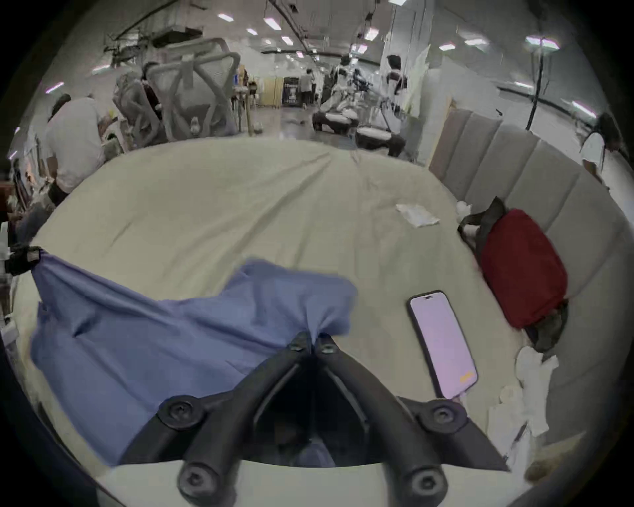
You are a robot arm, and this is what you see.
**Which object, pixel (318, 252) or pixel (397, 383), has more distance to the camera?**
Pixel (318, 252)

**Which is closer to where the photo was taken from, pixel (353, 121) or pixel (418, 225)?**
Pixel (418, 225)

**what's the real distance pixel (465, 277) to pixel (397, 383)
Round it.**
25 cm

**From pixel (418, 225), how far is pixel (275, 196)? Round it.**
32 cm

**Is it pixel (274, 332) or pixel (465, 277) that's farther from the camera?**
Pixel (465, 277)

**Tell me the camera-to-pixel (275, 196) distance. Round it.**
38 cm

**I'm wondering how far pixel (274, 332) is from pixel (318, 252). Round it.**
16 cm

